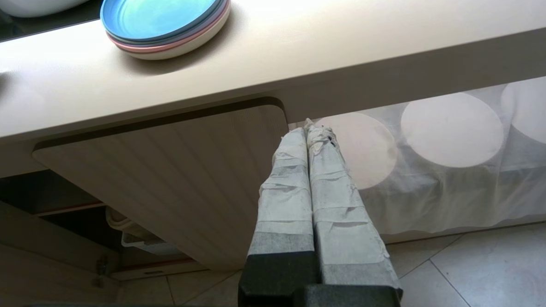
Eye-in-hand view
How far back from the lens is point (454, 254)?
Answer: It's about 101.6 centimeters away.
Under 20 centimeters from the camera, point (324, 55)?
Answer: No
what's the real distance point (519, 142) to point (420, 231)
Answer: Straight line: 40.0 centimeters.
